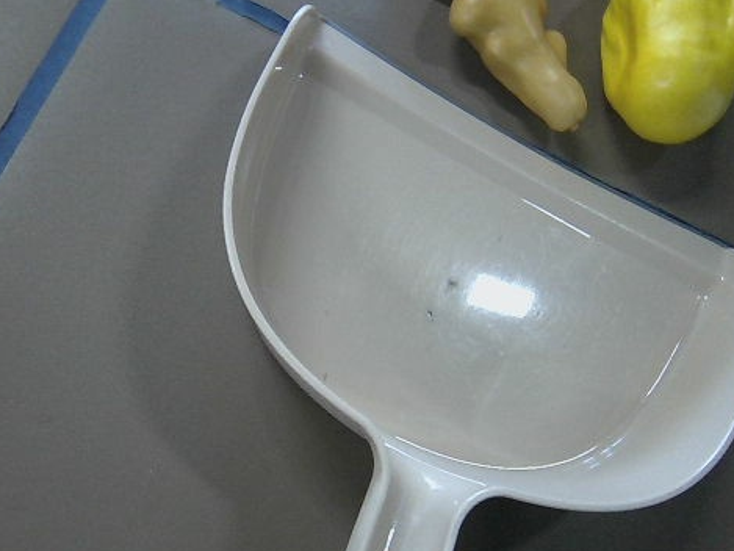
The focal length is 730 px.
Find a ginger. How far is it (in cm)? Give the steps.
Position in the image: (500, 7)
Edge pixels: (485, 63), (561, 35)
Size in pixels = sqrt((561 - 485)^2 + (63 - 35)^2) = 81 px
True size ≈ 3.8 cm
Depth = focal length * true size / size in pixels = 730 * 3.8 / 81 = 34.2 cm
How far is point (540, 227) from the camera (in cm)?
32.4
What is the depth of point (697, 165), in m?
0.348
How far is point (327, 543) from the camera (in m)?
0.280
